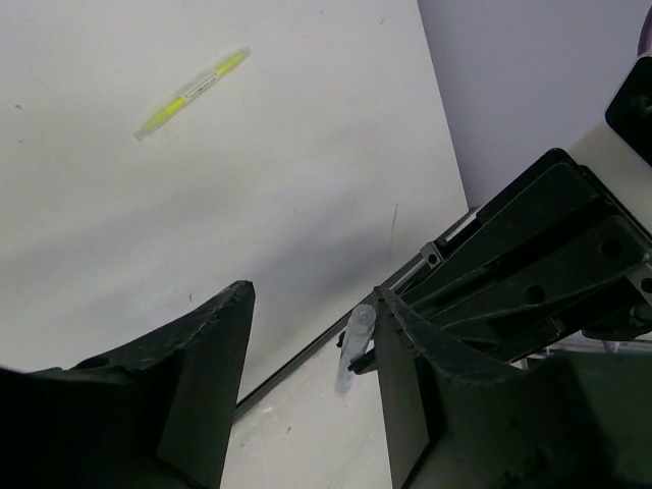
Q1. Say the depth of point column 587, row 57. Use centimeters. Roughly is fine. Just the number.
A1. 58

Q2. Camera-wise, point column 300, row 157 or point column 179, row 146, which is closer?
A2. point column 179, row 146

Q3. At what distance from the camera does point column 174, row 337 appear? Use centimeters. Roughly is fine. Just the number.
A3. 9

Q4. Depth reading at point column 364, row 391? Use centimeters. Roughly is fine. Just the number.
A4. 49

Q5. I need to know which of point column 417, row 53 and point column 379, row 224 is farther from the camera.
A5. point column 417, row 53

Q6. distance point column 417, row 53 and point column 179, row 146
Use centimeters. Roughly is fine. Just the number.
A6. 46

